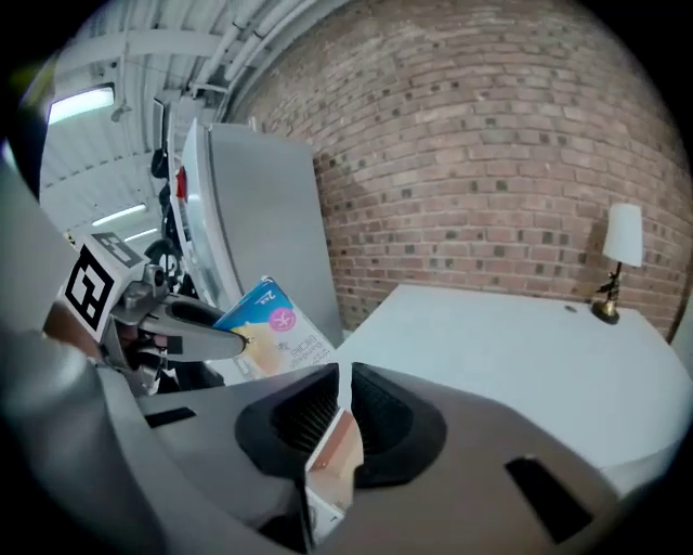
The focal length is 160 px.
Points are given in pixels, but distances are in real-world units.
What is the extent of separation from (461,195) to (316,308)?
79.2 cm

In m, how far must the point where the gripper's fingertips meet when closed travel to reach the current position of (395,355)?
0.336

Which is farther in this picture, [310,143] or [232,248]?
[310,143]

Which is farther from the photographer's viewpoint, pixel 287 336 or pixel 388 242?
pixel 388 242

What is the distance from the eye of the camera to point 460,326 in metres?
0.425

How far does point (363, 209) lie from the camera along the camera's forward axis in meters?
0.710

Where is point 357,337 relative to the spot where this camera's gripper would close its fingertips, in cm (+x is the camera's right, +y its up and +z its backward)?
(3.3, -11.0, -36.5)

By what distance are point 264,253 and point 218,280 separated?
0.189 m

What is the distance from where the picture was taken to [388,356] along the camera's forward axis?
39.1 centimetres

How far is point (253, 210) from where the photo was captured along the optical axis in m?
0.492

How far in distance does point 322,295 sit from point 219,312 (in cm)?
66.1

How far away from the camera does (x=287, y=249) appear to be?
63.3 centimetres

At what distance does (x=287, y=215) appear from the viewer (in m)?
0.611

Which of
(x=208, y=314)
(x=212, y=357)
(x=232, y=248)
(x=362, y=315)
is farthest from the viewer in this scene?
(x=362, y=315)

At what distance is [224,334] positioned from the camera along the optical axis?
132 millimetres

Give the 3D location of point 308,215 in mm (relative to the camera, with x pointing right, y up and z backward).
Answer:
(-190, 313, -704)

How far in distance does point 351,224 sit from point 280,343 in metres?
0.708

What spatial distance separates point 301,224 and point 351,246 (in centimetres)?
27.4

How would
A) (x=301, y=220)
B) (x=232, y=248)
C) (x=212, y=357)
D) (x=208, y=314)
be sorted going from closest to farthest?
1. (x=212, y=357)
2. (x=208, y=314)
3. (x=232, y=248)
4. (x=301, y=220)

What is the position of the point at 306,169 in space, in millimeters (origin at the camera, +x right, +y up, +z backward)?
(-199, 533, -660)

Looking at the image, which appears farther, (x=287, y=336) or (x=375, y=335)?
(x=375, y=335)

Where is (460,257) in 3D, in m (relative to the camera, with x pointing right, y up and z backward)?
(0.433, 0.100, -0.556)

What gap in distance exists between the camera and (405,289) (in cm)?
69.3

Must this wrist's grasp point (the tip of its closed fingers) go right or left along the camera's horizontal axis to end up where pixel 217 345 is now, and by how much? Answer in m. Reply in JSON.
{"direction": "left", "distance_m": 0.118}

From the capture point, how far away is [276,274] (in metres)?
0.600

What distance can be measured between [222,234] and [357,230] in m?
0.569

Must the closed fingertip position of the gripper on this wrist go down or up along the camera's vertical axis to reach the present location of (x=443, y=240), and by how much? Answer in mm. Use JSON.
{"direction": "up", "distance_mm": 221}
